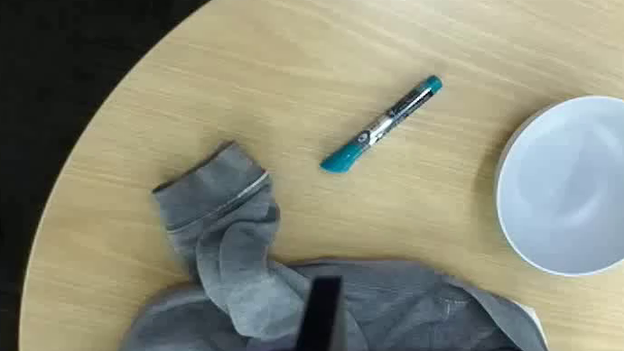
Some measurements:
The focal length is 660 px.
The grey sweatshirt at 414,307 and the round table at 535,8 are 309 mm apart.
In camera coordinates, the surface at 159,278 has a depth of 648 mm.
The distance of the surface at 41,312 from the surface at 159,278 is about 113 mm.
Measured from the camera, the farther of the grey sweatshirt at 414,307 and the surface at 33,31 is the surface at 33,31.
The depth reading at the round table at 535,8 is 596 mm.
